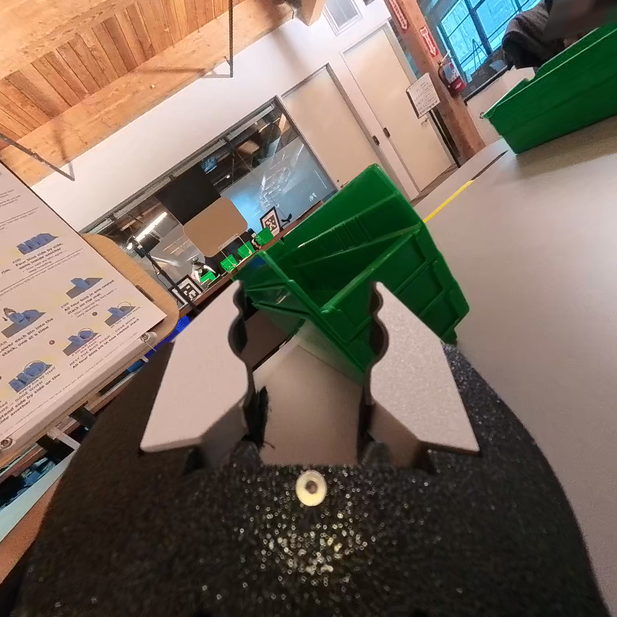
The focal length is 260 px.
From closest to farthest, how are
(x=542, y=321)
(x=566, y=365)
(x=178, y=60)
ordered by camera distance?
(x=566, y=365)
(x=542, y=321)
(x=178, y=60)

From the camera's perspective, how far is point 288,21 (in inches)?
142.27

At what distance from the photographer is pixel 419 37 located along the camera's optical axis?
2.77 m

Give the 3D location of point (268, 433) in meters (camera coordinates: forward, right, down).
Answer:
(0.284, -0.044, 0.137)

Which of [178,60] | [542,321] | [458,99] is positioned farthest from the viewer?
[178,60]

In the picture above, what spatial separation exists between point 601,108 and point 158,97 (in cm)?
433.9

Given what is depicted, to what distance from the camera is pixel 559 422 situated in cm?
13.0

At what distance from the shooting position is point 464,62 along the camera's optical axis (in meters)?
4.02

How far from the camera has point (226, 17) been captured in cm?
332.1

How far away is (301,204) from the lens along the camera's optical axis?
4052 millimetres

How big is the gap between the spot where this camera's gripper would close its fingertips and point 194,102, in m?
4.48

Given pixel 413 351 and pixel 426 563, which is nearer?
pixel 426 563

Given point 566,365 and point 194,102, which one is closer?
point 566,365

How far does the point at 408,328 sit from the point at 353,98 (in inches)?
202.24

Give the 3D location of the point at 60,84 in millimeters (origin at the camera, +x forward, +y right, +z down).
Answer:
(2708, -2594, -2338)

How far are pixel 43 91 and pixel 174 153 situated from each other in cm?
122.8

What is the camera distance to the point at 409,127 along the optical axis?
4341mm

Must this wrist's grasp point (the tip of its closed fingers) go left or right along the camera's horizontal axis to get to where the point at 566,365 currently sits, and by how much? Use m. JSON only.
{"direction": "right", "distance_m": 0.148}

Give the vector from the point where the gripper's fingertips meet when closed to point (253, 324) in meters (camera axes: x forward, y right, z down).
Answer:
(0.448, -0.129, 0.051)

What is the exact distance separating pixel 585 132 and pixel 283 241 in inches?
19.11

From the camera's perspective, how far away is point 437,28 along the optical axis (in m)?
4.05

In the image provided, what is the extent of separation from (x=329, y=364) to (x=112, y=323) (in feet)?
1.17

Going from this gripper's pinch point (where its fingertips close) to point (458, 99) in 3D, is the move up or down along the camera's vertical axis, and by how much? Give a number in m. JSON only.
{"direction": "up", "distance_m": 2.412}

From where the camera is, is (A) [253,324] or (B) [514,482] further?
(A) [253,324]

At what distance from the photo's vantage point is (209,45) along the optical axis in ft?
10.85

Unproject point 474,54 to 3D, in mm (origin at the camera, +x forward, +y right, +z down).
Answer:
(3995, 2561, -3920)

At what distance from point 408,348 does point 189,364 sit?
7.2cm
